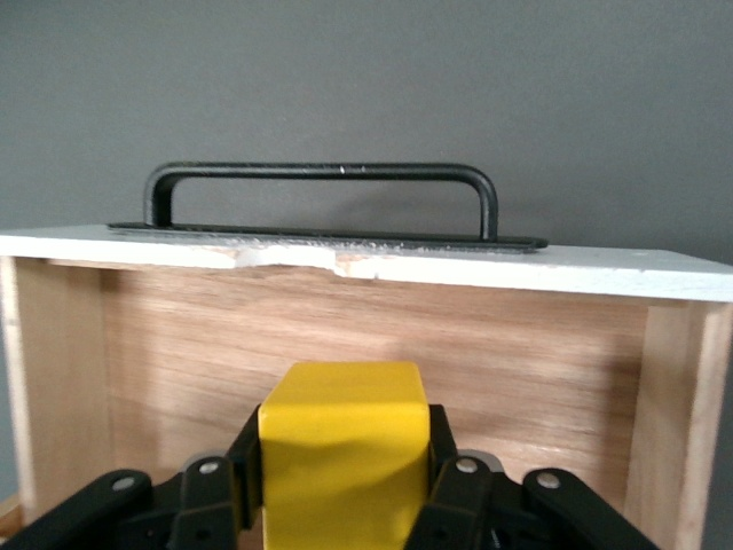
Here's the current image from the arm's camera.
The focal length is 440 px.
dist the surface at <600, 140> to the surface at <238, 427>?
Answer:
approximately 295 millimetres
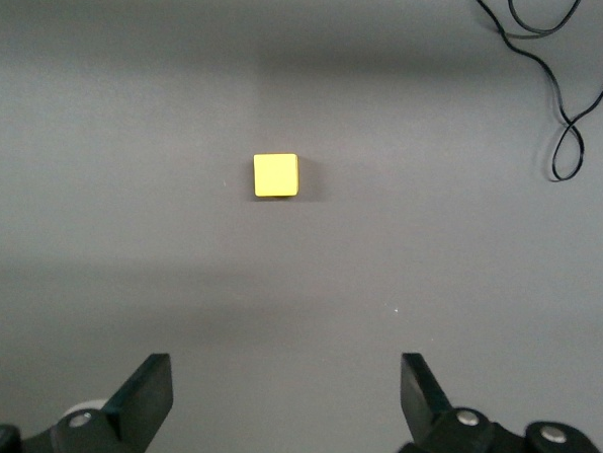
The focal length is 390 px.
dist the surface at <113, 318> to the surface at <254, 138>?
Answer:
approximately 325 millimetres
